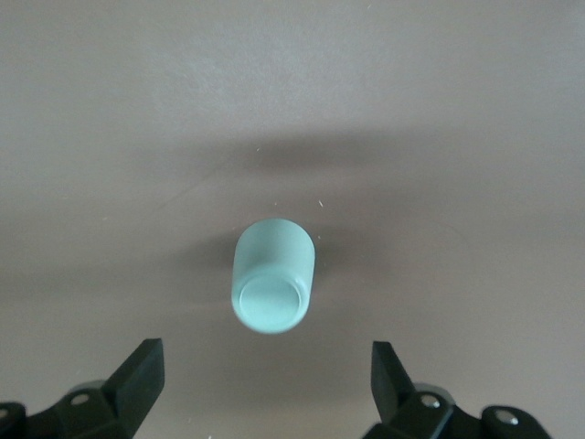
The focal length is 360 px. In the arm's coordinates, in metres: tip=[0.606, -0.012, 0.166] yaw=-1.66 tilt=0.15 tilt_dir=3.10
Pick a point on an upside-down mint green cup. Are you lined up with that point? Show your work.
Upside-down mint green cup: pixel (272, 275)
Spot straight below the gripper: (277, 270)
Gap right in the image ~ -0.003 m
Gap up in the image ~ -0.003 m
Image right, in the arm's axes = (cos(yaw), sin(yaw)) = (cos(-1.66), sin(-1.66)) = (-0.089, -0.996)
Image up, in the arm's axes = (-sin(yaw), cos(yaw)) = (0.996, -0.089)
Move = gap right * image right + gap up * image up = -0.003 * (-0.089, -0.996) + (-0.003) * (0.996, -0.089) = (-0.003, 0.003) m
New position = tip + move = (0.606, -0.012) + (-0.003, 0.003) = (0.603, -0.009) m
Length of the move = sqrt((-0.003)**2 + 0.003**2) = 0.004 m
Lined up (within 0.02 m)? 0.004 < 0.02, so yes
